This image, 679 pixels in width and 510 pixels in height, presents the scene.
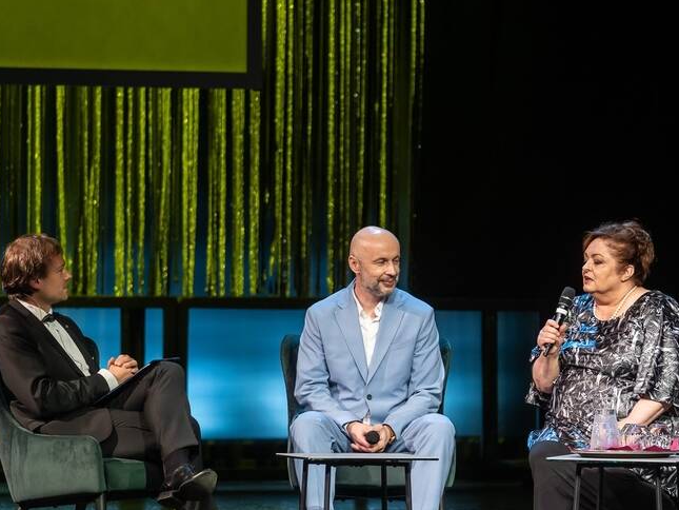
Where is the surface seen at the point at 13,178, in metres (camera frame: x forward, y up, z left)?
(16.79, 0.40, 1.70)

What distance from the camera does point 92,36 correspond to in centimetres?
1125

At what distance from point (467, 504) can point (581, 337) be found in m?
4.99

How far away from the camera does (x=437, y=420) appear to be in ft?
30.8

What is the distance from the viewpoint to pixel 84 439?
29.4 ft

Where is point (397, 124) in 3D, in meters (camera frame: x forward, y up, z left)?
(17.34, 0.70, -0.31)

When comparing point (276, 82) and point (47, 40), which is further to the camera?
point (276, 82)

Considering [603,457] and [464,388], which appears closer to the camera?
[603,457]

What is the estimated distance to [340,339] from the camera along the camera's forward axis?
9.64 m

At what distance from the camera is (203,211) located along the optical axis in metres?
17.1

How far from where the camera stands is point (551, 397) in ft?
31.5

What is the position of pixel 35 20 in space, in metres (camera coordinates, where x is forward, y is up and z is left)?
(11.20, 0.82, 1.06)

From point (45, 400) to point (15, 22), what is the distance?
2452 mm

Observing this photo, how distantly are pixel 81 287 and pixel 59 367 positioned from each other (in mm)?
7621

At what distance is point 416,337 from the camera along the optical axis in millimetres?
9709

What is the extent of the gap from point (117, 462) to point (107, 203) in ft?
26.1

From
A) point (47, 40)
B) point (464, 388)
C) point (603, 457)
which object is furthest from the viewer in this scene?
point (464, 388)

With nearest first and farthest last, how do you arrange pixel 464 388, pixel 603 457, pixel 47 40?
pixel 603 457
pixel 47 40
pixel 464 388

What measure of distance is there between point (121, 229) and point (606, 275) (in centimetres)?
794

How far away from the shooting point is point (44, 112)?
55.4 ft

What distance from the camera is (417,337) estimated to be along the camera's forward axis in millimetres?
9708

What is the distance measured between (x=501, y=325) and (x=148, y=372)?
7662 mm

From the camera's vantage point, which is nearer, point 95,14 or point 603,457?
point 603,457
